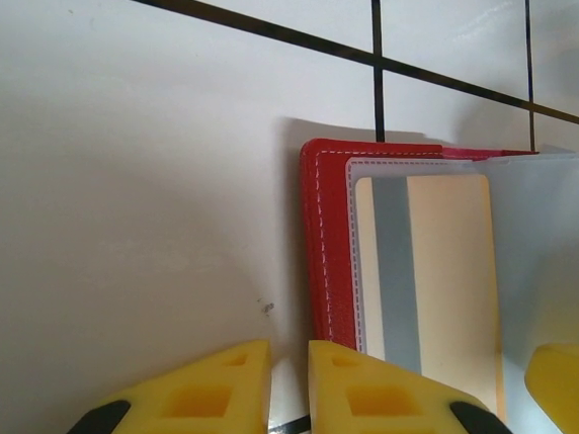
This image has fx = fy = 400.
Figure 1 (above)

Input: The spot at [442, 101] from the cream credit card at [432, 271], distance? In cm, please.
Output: Roughly 6.2cm
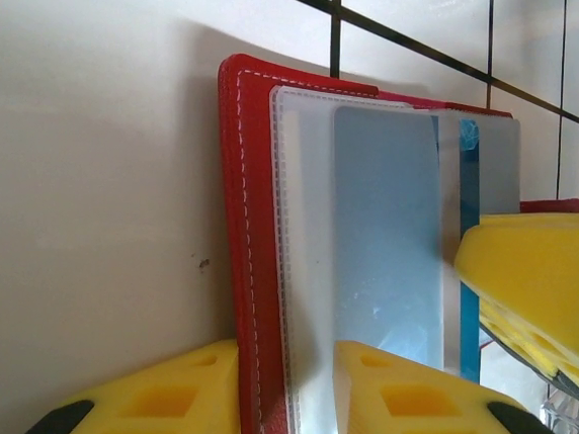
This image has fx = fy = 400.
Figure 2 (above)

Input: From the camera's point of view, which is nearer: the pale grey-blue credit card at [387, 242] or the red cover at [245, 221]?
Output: The red cover
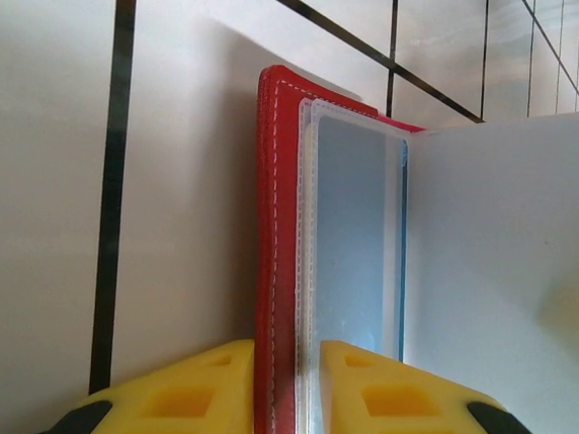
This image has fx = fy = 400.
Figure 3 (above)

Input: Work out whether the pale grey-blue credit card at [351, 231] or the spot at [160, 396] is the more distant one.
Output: The pale grey-blue credit card at [351, 231]
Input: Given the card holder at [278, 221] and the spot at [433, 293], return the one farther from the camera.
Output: The spot at [433, 293]
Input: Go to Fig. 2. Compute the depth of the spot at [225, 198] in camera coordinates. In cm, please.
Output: Roughly 8.5cm
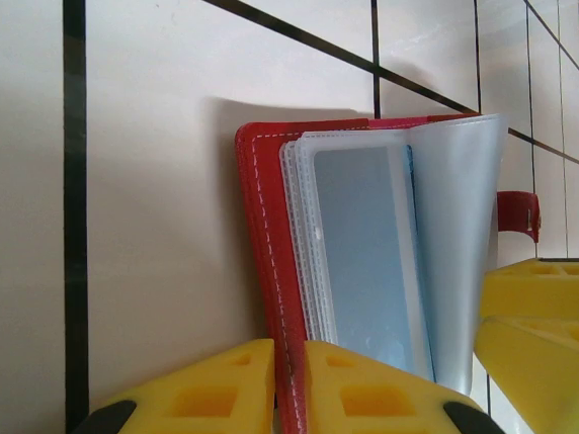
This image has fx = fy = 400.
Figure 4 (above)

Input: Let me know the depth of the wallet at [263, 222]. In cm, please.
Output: Roughly 9.2cm
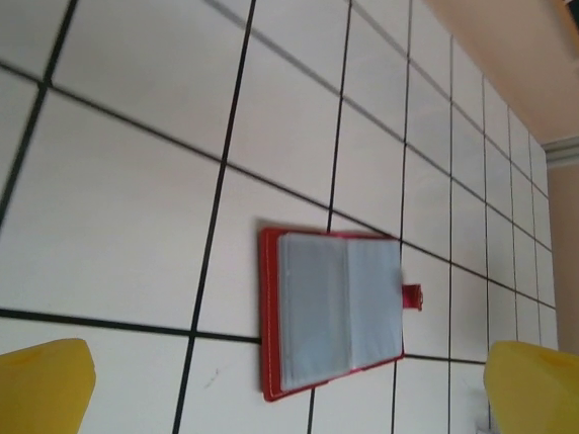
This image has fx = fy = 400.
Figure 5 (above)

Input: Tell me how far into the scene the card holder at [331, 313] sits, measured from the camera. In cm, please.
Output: Roughly 27.8cm
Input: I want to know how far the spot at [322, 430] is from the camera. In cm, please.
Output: Roughly 27.2cm
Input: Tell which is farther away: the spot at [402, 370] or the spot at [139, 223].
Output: The spot at [402, 370]
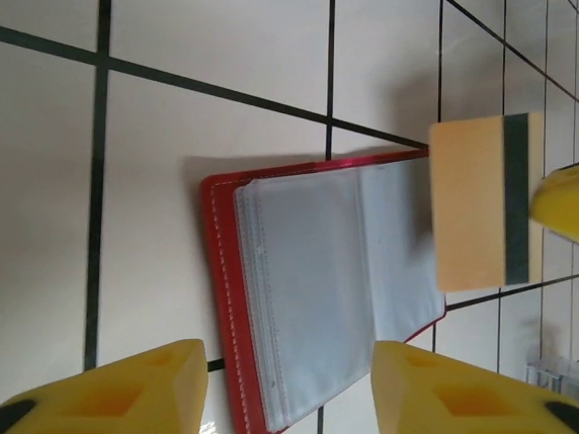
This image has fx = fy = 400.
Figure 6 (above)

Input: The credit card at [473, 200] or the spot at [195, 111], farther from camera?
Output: The credit card at [473, 200]
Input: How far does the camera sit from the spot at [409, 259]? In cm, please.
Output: Roughly 21.6cm
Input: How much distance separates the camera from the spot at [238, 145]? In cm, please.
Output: Roughly 15.1cm
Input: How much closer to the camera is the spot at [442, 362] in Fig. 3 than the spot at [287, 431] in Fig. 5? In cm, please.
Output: 12.1cm
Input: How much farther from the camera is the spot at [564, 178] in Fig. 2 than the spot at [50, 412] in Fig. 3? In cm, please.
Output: 18.3cm
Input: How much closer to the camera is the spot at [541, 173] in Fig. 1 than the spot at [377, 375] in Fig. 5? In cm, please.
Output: 19.8cm
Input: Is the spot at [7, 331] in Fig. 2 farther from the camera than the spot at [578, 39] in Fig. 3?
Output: No
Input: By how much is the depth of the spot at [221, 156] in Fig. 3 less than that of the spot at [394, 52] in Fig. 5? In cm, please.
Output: 31.2cm
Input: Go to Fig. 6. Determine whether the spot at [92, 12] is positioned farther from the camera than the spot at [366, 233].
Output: No
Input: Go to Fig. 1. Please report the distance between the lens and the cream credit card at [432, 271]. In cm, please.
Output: Roughly 11.9cm
